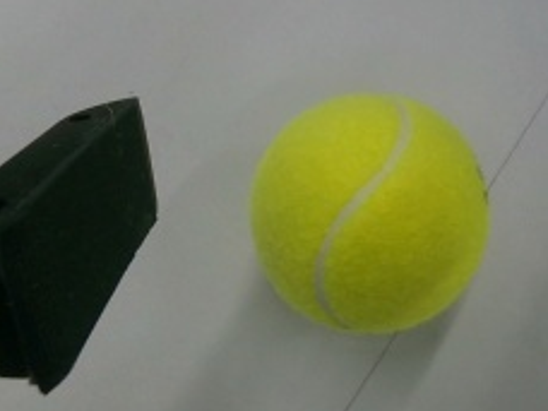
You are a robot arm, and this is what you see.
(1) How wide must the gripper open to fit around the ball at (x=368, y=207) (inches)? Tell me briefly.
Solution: The ball at (x=368, y=207) is roughly 2.4 inches across.
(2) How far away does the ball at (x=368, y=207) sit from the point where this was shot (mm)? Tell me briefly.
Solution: The depth of the ball at (x=368, y=207) is 118 millimetres.
